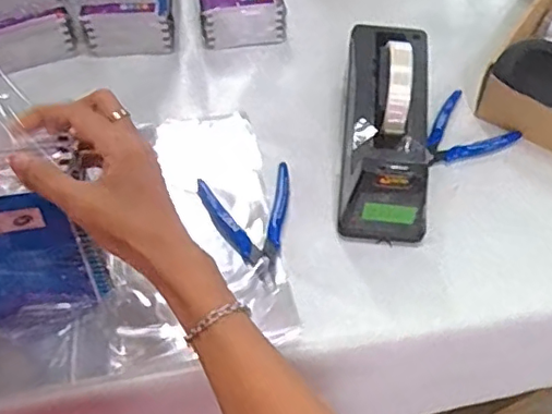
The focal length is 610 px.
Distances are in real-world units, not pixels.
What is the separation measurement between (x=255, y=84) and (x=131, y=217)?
0.971ft

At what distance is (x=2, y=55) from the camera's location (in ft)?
2.03

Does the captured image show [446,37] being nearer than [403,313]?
No

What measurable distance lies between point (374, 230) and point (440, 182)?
100mm

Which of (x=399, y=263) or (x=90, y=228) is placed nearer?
(x=90, y=228)

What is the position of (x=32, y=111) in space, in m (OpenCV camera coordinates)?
(-0.160, -0.064, 0.404)

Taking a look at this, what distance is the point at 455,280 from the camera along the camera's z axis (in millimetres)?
522

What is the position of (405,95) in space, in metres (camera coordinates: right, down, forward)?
(0.112, -0.097, 0.511)

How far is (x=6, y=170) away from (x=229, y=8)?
1.076ft

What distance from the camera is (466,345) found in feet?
1.71

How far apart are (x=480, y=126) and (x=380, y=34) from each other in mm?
165

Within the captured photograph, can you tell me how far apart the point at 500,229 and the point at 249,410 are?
0.983ft

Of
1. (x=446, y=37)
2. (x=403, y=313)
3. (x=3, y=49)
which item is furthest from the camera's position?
(x=446, y=37)

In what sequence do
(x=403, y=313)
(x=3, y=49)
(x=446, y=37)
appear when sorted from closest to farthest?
(x=403, y=313) → (x=3, y=49) → (x=446, y=37)

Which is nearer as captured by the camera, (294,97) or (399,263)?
(399,263)

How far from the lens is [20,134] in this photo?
1.361ft

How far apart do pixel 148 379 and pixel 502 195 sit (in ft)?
1.16

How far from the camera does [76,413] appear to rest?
477mm

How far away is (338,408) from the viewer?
0.57 metres

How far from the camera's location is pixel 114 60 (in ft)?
2.17

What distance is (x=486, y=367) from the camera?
1.838 feet

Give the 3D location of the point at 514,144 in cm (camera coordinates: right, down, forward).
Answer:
(24.4, -6.4, 60.2)

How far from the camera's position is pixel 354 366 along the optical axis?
0.51m
